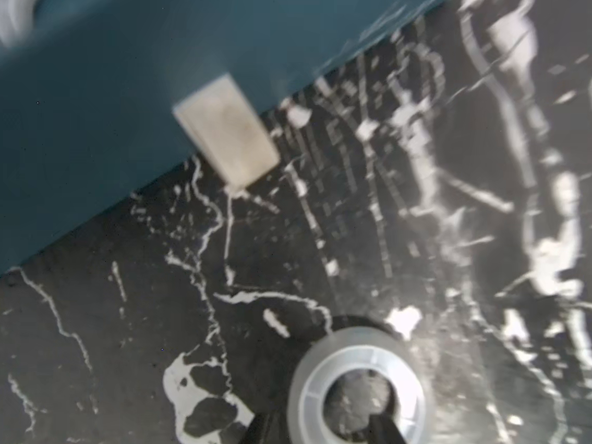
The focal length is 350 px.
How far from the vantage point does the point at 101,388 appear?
0.12 metres

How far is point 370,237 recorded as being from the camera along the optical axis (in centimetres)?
11.4

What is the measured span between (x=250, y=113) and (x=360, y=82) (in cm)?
5.3

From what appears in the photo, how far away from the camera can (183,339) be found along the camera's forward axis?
0.377 ft

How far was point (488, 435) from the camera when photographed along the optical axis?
4.42 inches

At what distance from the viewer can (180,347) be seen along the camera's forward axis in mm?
115

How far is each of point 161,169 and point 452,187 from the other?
94 millimetres

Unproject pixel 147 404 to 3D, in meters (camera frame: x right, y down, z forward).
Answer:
(-0.047, 0.055, 0.115)

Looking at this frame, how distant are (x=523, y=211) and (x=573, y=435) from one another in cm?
7.6

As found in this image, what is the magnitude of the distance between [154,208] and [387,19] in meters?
0.09

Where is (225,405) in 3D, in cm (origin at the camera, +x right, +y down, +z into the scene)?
(-2.2, 5.6, 11.4)

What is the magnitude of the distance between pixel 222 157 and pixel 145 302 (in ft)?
0.20

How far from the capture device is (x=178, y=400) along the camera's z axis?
114mm

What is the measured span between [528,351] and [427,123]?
8.1 cm

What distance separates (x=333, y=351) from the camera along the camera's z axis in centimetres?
11.2

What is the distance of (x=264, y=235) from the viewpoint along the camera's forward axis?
0.12 metres

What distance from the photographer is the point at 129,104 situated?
73 mm

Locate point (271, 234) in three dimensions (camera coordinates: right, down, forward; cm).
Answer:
(-0.8, 0.4, 11.5)
